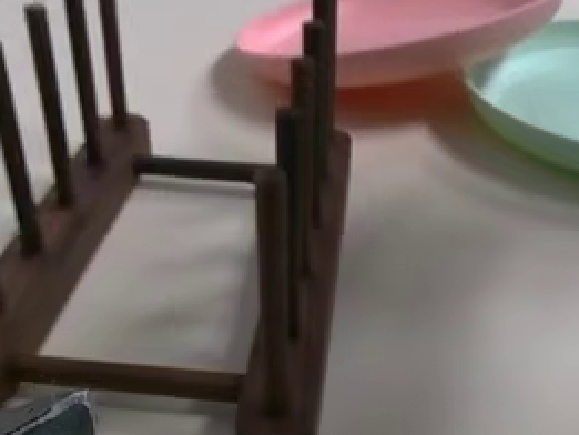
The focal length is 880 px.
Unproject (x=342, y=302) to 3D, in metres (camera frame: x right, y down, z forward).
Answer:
(0.020, 0.033, 0.332)

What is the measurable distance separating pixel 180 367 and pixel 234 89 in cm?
24.6

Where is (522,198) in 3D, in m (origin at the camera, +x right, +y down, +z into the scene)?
(0.107, -0.008, 0.406)

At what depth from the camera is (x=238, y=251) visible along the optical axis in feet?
1.194

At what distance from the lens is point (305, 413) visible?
25.3cm

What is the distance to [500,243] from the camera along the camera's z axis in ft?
1.219

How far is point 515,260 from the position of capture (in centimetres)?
35.9

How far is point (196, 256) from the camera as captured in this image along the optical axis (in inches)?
14.20

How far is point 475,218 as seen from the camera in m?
0.389

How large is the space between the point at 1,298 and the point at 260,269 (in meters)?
0.105

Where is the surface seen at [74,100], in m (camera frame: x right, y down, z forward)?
(-0.117, -0.062, 0.494)

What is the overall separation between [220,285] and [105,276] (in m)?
0.046

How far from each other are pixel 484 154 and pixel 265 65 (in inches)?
5.12

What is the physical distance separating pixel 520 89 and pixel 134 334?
29.6cm

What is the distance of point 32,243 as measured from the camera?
32.8 cm

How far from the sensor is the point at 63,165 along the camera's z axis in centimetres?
35.7

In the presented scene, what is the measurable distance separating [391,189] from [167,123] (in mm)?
134

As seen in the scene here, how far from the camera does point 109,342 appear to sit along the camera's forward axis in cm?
31.1
